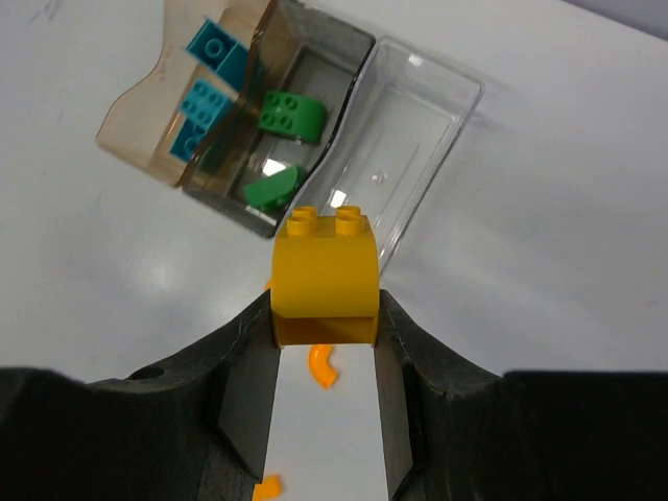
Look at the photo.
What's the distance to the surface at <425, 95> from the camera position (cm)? 33.3cm.
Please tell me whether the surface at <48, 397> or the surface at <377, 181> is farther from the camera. The surface at <377, 181>.
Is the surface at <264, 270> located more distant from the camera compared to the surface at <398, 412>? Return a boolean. True
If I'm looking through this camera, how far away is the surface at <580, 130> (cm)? 32.2cm.
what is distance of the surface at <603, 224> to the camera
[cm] 32.0cm.
